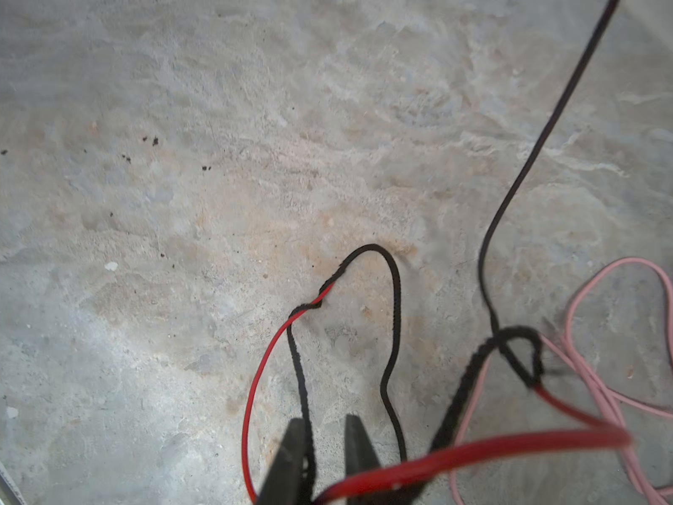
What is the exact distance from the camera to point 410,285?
0.800 feet

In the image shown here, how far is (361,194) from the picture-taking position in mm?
255

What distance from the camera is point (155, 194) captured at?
8.95 inches

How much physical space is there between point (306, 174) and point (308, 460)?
0.699 ft

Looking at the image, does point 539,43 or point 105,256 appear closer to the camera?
point 105,256

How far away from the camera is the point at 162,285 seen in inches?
8.37

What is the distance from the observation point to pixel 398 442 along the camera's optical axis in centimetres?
21.4

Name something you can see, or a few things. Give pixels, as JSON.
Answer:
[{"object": "pink cable", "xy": [589, 306]}, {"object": "black cable strand", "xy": [301, 384]}]

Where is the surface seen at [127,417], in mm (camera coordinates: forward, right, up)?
(189, -150, -110)

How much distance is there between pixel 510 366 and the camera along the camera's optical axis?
24.2 cm

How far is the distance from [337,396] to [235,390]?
0.078 metres

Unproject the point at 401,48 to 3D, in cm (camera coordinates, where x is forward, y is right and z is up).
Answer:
(29.7, 6.4, 18.8)

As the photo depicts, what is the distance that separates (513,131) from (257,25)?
0.265m

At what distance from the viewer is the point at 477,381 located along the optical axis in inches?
9.22

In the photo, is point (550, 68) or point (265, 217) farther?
point (550, 68)

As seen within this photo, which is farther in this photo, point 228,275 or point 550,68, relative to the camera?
point 550,68

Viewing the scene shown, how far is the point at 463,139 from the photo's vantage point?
28.5 centimetres

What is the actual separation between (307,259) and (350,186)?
0.240ft
